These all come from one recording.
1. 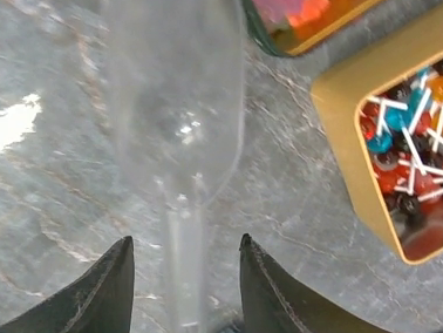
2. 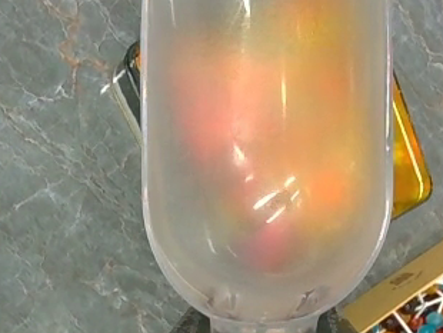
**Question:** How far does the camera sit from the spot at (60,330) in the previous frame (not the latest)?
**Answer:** The spot at (60,330) in the previous frame (not the latest) sits about 7.6 centimeters away.

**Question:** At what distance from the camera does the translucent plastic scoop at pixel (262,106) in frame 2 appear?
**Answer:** I'd estimate 12.5 centimeters.

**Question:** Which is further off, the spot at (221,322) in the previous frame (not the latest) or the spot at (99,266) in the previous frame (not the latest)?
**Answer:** The spot at (221,322) in the previous frame (not the latest), by depth.

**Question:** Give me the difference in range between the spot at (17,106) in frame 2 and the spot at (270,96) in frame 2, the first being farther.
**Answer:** 22.1 centimeters more distance.

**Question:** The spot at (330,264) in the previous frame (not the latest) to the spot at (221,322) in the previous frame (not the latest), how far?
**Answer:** 8.5 centimeters

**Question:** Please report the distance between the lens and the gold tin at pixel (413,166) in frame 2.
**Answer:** Around 40.3 centimeters.

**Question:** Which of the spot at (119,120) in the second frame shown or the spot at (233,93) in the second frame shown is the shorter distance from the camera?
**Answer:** The nearer one is the spot at (233,93) in the second frame shown.

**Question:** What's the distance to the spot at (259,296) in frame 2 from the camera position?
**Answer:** 12.5 centimeters from the camera.

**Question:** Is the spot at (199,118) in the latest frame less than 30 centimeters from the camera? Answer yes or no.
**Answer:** Yes.

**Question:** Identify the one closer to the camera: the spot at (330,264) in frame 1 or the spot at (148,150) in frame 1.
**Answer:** The spot at (148,150) in frame 1 is closer to the camera.

